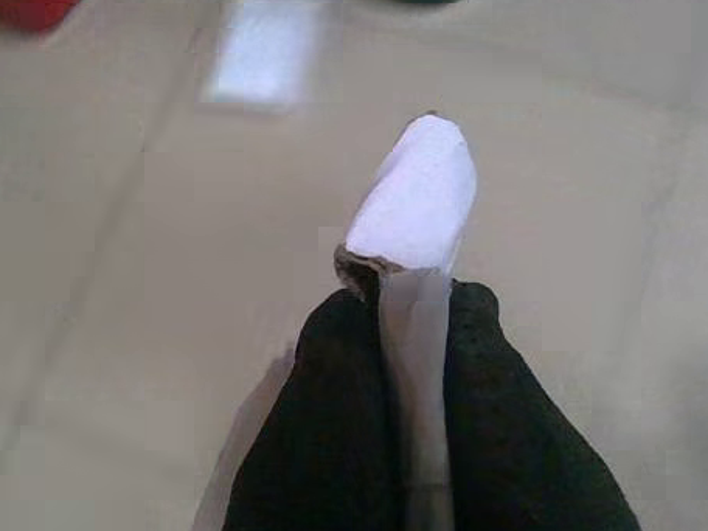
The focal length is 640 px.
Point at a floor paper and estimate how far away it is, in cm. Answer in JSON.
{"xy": [264, 47], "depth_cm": 76.5}
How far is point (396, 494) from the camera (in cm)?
6.4
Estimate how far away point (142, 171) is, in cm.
74.2
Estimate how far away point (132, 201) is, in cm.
73.4
